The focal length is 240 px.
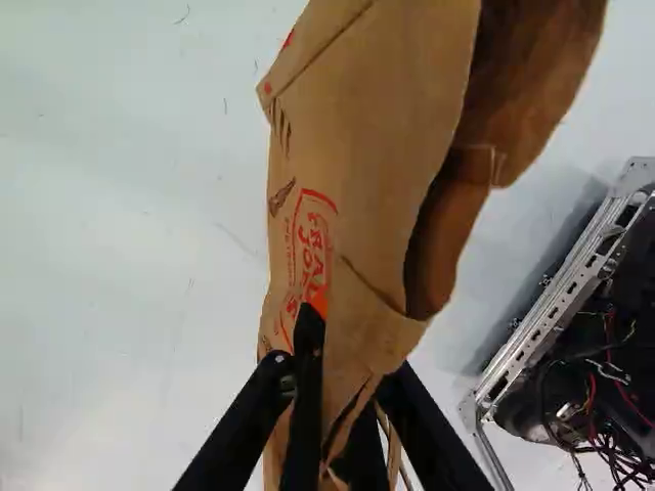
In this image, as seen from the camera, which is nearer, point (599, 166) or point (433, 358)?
point (599, 166)

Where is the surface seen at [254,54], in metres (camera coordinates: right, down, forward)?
(-0.114, -0.277, 0.332)

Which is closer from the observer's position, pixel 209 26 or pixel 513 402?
pixel 209 26

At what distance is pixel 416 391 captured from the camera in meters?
0.108

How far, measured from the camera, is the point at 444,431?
0.299 ft

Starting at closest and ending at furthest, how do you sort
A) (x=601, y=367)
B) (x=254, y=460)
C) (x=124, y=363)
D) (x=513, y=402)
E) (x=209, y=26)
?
(x=254, y=460) → (x=209, y=26) → (x=601, y=367) → (x=513, y=402) → (x=124, y=363)

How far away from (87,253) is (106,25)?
355 millimetres

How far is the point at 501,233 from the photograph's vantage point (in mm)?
439

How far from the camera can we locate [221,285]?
0.455 metres

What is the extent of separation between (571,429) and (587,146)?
1.604ft

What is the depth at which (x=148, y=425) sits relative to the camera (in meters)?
0.581

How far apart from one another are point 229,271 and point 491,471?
1.908 feet

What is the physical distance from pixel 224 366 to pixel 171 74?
0.528 metres

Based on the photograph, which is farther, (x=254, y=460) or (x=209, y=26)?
(x=209, y=26)

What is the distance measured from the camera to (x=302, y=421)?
0.307ft

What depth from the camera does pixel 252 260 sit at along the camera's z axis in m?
0.439

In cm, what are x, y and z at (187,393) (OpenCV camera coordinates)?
(-33.7, 31.2, 54.6)

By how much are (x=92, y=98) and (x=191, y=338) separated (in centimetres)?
43.0

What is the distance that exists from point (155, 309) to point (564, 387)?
2.447 feet

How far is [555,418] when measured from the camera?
1.350 feet

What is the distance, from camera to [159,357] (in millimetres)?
509

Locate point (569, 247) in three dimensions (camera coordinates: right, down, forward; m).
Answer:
(0.438, -0.016, 0.450)

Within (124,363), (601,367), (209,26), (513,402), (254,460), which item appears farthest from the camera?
(124,363)
